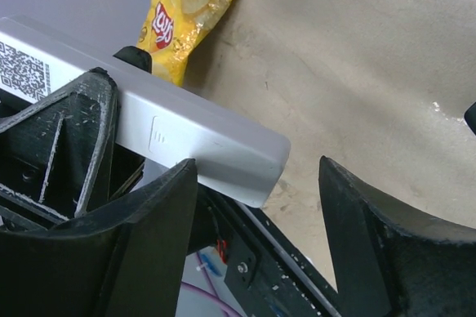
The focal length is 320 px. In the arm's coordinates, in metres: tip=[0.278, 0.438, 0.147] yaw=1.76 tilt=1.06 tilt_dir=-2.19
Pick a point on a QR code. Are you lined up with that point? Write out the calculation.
QR code: at (24, 73)
Going straight down, the gripper lands at: (257, 164)
Error right in the image ≈ -0.071 m
Error up in the image ≈ 0.041 m
Image right, in the arm's axes = (cos(yaw), sin(yaw)) = (cos(1.76), sin(1.76)) = (-0.188, 0.982)
Image up, in the arm's axes = (-sin(yaw), cos(yaw)) = (-0.982, -0.188)
Move = error right × image right + error up × image up = -0.071 × (-0.188, 0.982) + 0.041 × (-0.982, -0.188) = (-0.027, -0.077) m
Goal = tip + move = (0.278, 0.438) + (-0.027, -0.077) = (0.251, 0.361) m
Distance to move = √((-0.027)² + (-0.077)²) = 0.082 m
Lined up (within 0.02 m)? 0.082 ≥ 0.02, so no
